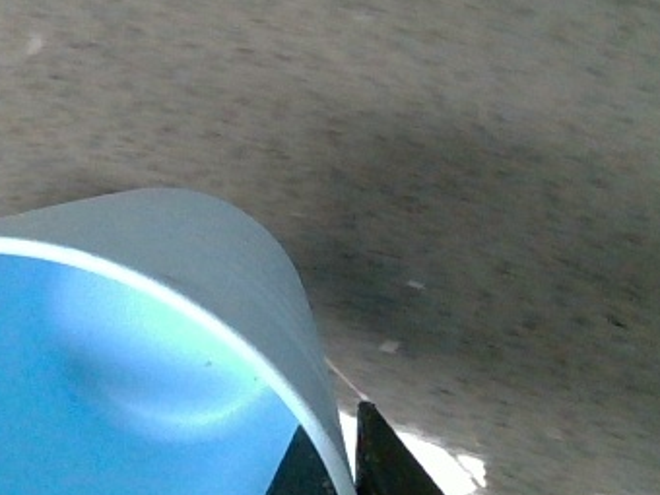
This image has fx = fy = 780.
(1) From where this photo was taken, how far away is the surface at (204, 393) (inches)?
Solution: 7.3 inches
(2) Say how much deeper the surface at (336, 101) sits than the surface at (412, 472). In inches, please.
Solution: 7.0 inches
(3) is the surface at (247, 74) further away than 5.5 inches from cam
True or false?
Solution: true
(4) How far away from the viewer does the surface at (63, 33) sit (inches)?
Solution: 11.1 inches
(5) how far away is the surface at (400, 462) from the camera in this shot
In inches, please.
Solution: 3.4 inches
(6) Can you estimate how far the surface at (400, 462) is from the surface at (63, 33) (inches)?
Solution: 9.7 inches
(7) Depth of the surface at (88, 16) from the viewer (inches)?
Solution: 11.1 inches
